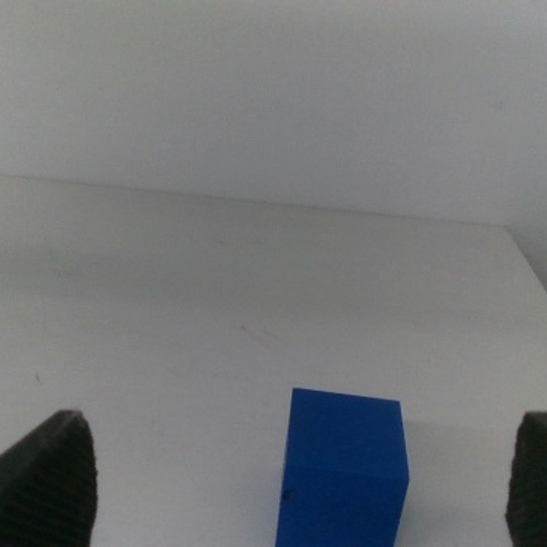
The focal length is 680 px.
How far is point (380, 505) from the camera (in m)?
0.27
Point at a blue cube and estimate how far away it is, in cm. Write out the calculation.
Position in the image: (345, 462)
Endpoints: (285, 466), (407, 480)
Size in pixels = sqrt((407 - 285)**2 + (480 - 466)**2) = 123 px
Real size ~ 4.7 cm
Distance from the camera = focal length * real size / size in pixels = 680 * 4.7 / 123 = 26.0 cm
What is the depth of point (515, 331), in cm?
47.1
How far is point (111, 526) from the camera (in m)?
0.29
